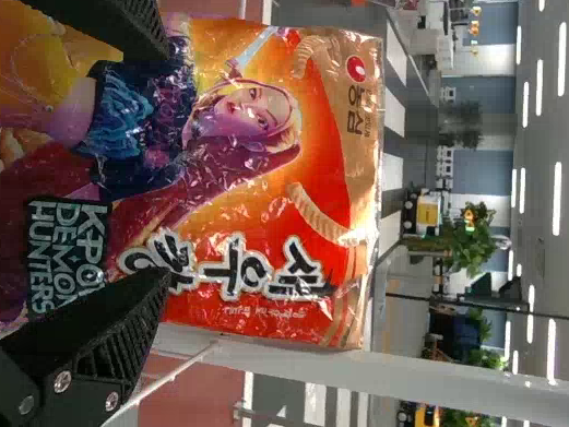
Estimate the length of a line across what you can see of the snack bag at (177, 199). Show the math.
True span: about 13.7 cm
Opposite edges: (172, 321), (185, 17)
Span in the image = sqrt((185 - 172)^2 + (321 - 17)^2) = 304 px
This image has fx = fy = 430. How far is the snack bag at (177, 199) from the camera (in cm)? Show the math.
Distance = focal length * true span / span in the image = 430 * 13.7 / 304 = 19.4 cm
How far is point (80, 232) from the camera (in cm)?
17.2
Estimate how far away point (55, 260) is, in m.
0.171
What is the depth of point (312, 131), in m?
0.210
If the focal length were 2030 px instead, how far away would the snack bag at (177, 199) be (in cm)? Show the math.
Distance = focal length * true span / span in the image = 2030 * 13.7 / 304 = 91.5 cm
